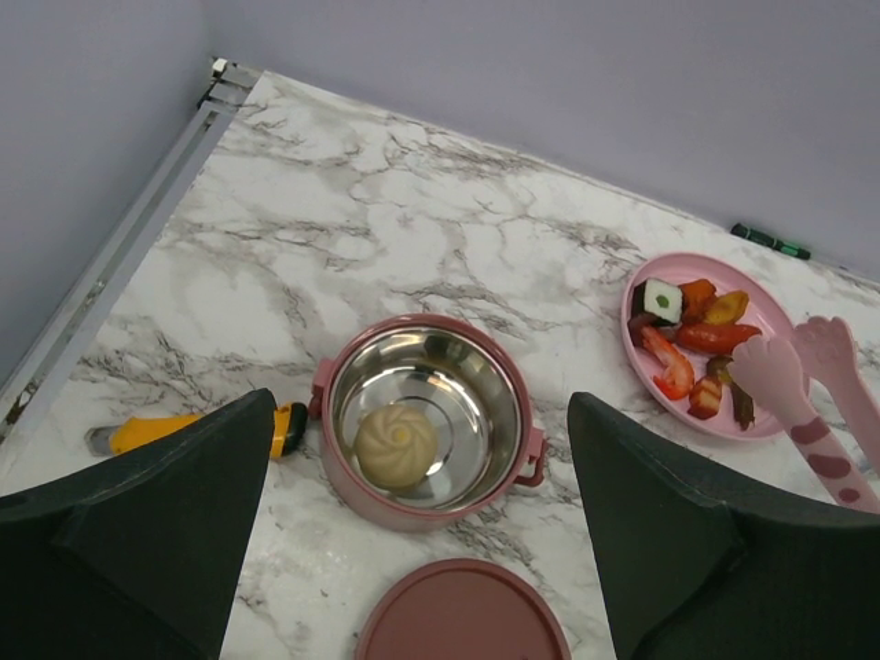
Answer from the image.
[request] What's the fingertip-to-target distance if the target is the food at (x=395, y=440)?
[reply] Approximately 23.1 cm.
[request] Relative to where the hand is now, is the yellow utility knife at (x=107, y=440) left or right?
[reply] left
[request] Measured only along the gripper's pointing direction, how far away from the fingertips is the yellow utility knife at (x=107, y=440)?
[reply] About 9.8 cm along the axis.
